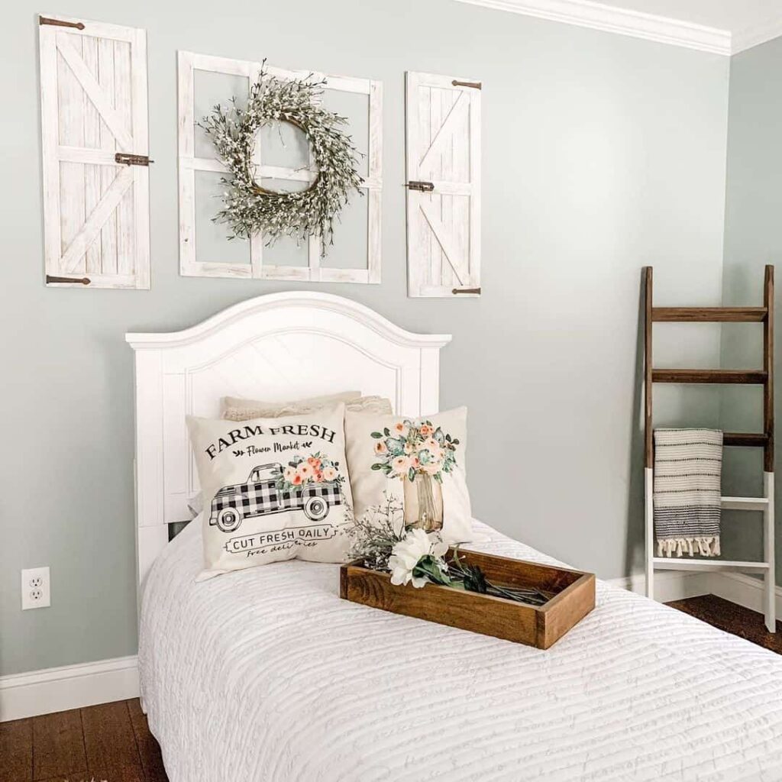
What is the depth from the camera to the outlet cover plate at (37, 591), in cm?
256.2
